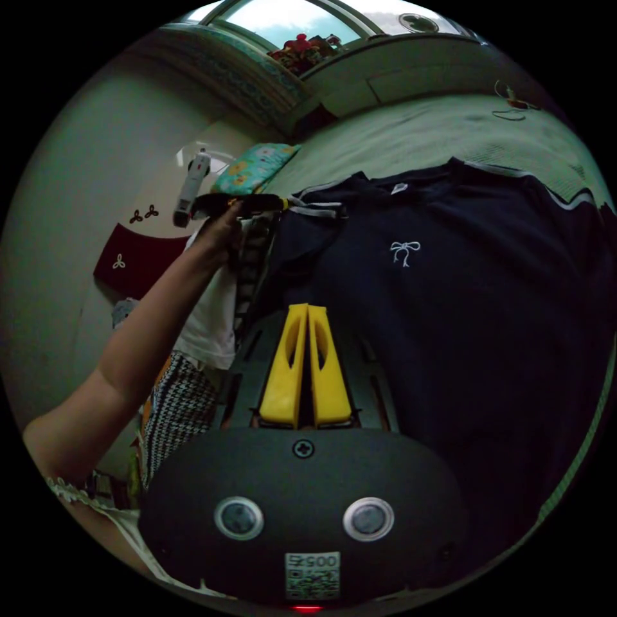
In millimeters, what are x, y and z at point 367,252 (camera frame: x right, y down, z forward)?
(81, -87, 243)

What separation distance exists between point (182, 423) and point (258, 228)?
3.120ft

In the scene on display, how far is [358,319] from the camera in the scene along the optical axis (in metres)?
0.216

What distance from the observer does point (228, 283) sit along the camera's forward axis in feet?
1.117

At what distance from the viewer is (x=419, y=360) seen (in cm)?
15.3

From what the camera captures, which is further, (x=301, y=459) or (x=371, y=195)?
(x=371, y=195)

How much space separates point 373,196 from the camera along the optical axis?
27.1cm

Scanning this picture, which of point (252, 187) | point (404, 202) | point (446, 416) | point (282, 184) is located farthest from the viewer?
point (252, 187)

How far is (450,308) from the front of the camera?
14.9 cm

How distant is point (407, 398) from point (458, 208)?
0.800 ft

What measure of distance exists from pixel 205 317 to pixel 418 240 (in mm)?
411

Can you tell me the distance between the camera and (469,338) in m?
0.127

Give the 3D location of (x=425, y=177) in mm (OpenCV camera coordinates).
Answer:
(191, -226, 214)

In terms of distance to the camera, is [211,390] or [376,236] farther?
[211,390]

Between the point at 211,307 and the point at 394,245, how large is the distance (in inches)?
13.94

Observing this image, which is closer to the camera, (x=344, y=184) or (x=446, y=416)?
(x=446, y=416)

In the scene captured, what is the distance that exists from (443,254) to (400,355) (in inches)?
5.00

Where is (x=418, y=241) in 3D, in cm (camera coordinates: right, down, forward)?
(13.8, -9.1, 19.8)

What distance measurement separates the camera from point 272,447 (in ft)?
0.146

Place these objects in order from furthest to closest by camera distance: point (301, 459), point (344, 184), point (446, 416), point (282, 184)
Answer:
point (282, 184) → point (344, 184) → point (446, 416) → point (301, 459)

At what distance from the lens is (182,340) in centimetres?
38.0

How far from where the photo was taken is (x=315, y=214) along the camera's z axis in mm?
320

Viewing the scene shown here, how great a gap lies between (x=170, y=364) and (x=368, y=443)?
2.960 feet
